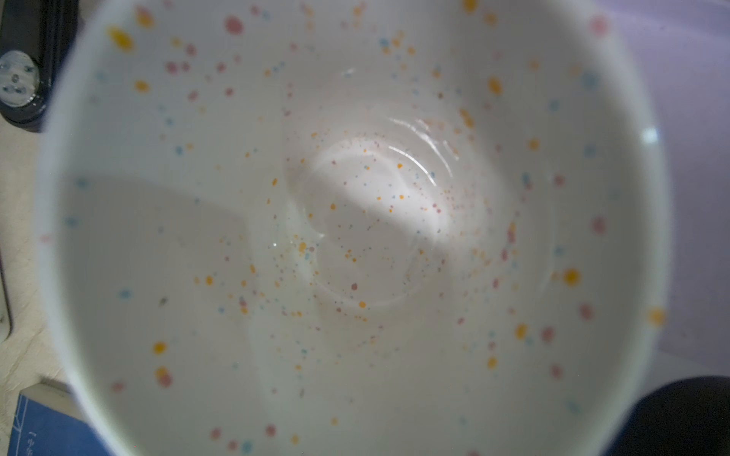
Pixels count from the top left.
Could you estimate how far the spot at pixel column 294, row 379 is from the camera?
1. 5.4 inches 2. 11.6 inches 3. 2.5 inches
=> 3.
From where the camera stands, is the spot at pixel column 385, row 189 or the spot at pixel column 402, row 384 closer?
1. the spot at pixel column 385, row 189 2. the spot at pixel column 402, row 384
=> 2.
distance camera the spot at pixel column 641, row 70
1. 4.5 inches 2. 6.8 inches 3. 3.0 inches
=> 1.
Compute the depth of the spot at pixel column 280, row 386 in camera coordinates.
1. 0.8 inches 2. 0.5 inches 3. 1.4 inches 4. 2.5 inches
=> 4.
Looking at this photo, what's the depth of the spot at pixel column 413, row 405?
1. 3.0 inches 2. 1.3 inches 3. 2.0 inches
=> 1.
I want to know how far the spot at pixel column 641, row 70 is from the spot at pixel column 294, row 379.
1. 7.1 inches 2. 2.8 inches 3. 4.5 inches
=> 1.
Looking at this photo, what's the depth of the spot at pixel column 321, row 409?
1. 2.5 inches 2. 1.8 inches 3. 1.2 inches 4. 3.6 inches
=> 1.
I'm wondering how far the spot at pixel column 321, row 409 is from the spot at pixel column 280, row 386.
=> 0.5 inches.
